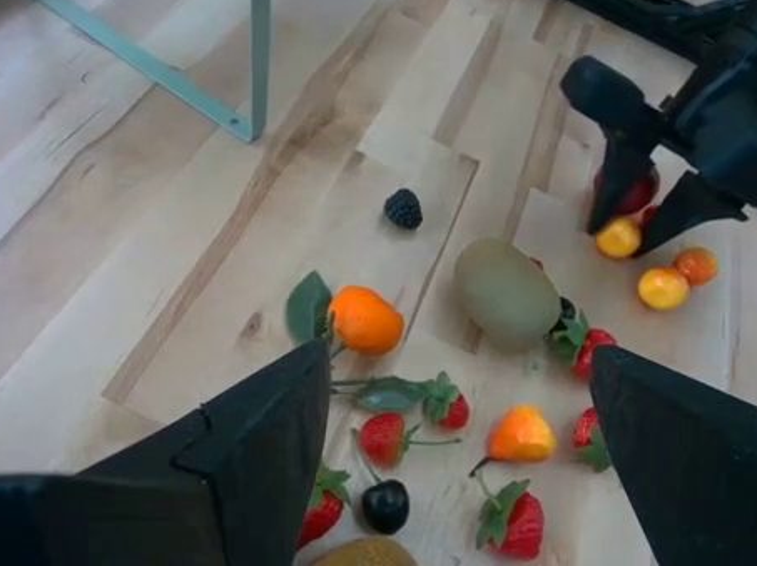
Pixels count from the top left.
### The kiwi located at [507, 296] moves left: farther from gripper?
no

### Which side of the leaf located at [311, 296] are the gripper jaws on in the image, right or left?
right

### Given the red apple located at [637, 199], is the leaf located at [311, 296] left or right of it in the image?
left

### Relative to where the kiwi located at [507, 296] is in the frame, is the red apple located at [637, 199] up or down?
up

### Image question: is the leaf located at [311, 296] up or down from the red apple located at [637, 199]?
down

